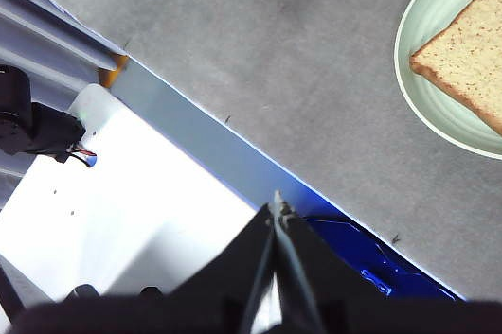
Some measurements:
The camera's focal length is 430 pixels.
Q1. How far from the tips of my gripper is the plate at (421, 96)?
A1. Distance is 266 millimeters.

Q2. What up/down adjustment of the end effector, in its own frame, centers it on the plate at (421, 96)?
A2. Go 30 millimeters down.

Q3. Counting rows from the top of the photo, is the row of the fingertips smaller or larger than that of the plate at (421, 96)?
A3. The row number is larger for the fingertips.

